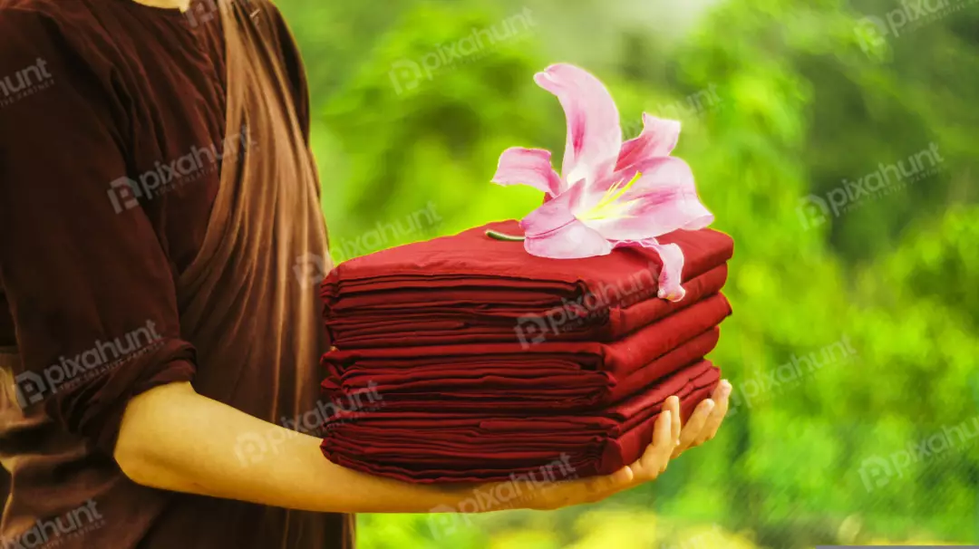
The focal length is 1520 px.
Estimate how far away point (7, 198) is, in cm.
106.9
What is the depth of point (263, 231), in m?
1.265
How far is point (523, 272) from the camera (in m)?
1.056
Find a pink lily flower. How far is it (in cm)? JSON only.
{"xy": [606, 182], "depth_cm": 114.9}
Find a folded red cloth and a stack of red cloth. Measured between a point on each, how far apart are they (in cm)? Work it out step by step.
Folded red cloth: at (509, 289), depth ≈ 105.9 cm
Stack of red cloth: at (513, 356), depth ≈ 106.4 cm
Difference in the image plane ≈ 4.7 cm
Depth difference = 106.4 - 105.9 = 0.5 cm
Straight-line distance = sqrt(difference in the image plane^2 + depth difference^2) = sqrt(4.7^2 + 0.5^2) = 4.7 cm
